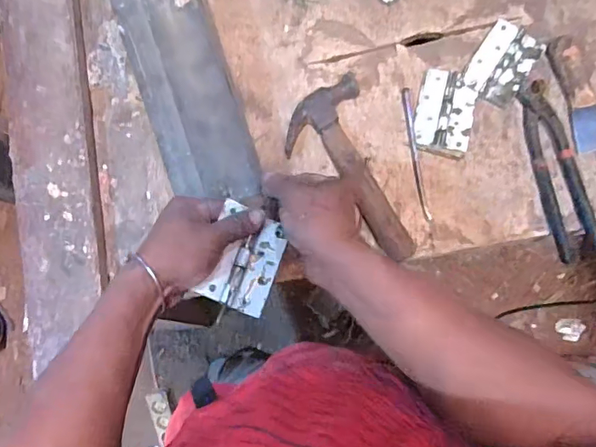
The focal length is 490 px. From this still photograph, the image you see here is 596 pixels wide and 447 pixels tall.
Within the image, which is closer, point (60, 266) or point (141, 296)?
point (141, 296)

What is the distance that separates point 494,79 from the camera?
25.64 inches

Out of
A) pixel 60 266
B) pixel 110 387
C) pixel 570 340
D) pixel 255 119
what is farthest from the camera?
pixel 570 340

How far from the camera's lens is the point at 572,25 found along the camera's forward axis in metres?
0.664

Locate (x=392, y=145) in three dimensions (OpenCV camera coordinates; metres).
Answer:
(0.119, -0.094, 0.645)

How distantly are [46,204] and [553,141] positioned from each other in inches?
25.06

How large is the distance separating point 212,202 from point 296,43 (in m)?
0.315

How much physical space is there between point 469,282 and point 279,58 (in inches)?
29.60

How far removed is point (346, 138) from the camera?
24.78 inches

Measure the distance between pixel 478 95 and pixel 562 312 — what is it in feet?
2.462

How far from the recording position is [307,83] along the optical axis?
0.672 m

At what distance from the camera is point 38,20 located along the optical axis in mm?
686

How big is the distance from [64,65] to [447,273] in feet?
3.002

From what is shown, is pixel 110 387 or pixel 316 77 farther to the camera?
pixel 316 77

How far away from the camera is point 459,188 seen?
630mm

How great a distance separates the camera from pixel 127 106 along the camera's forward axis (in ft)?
2.239

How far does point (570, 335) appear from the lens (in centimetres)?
114.5

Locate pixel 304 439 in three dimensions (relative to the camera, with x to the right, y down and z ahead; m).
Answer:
(0.005, 0.142, 0.301)

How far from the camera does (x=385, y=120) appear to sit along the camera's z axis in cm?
65.5

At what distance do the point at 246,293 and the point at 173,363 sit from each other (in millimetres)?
874

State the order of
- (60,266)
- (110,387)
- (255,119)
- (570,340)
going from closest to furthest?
(110,387), (60,266), (255,119), (570,340)

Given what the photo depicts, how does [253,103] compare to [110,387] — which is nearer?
[110,387]

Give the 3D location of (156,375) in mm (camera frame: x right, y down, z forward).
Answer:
(-377, 406, 1235)
